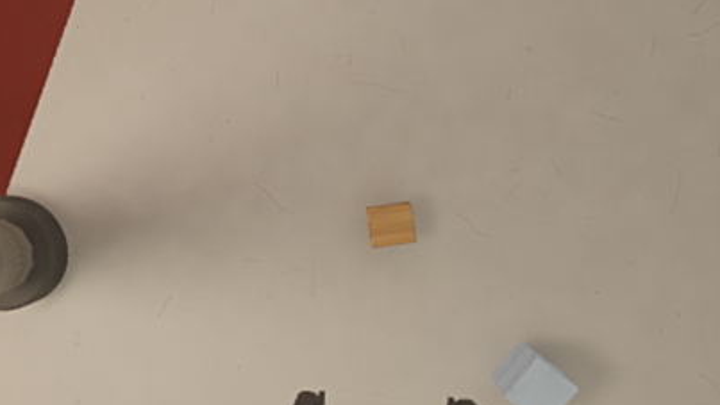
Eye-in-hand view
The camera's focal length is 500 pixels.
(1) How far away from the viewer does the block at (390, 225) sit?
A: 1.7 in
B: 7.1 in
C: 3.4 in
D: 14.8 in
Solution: D: 14.8 in
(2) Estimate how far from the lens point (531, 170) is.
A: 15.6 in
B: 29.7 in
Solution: A: 15.6 in
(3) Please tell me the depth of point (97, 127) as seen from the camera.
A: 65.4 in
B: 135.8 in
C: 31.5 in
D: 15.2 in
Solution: D: 15.2 in
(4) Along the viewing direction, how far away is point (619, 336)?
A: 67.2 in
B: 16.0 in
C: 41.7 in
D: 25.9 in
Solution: B: 16.0 in
